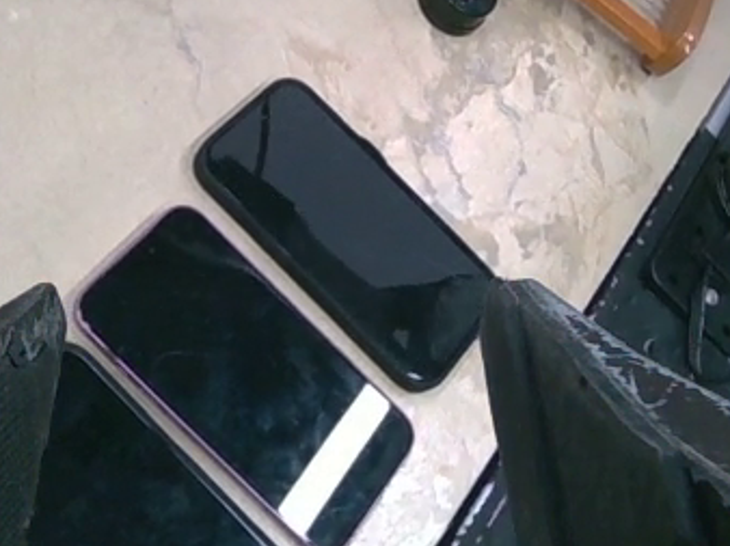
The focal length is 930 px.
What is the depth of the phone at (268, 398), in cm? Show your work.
True span ~ 14.5 cm
Endpoints: (124, 254), (373, 503)
Span in pixels = sqrt((373 - 124)**2 + (503 - 254)**2) = 352 px
Distance = focal length * true span / span in pixels = 930 * 14.5 / 352 = 38.3 cm
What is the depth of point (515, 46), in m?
0.539
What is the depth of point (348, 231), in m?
0.431
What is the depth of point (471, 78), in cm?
51.4
